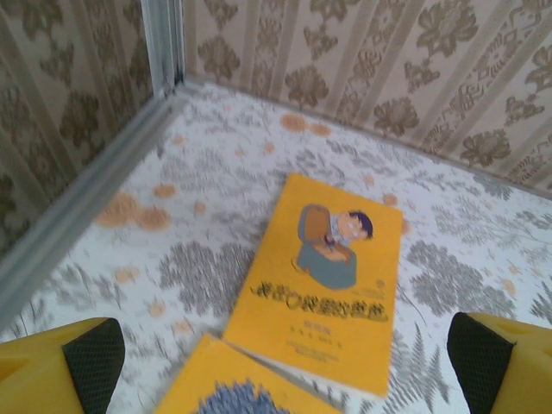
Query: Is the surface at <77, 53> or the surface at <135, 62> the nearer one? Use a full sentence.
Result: Comparing the surface at <77, 53> with the surface at <135, 62>, the nearer to the camera is the surface at <77, 53>.
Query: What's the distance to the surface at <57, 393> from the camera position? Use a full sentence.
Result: The depth of the surface at <57, 393> is 6.9 centimetres.
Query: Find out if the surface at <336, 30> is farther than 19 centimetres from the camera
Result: yes
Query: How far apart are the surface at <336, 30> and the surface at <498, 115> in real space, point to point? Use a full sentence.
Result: From the surface at <336, 30> to the surface at <498, 115> it is 24.9 centimetres.
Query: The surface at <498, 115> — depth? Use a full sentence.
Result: In this image, the depth of the surface at <498, 115> is roughly 45.3 centimetres.
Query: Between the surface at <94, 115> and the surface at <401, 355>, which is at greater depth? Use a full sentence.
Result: Of the surface at <94, 115> and the surface at <401, 355>, the camera is farther from the surface at <94, 115>.
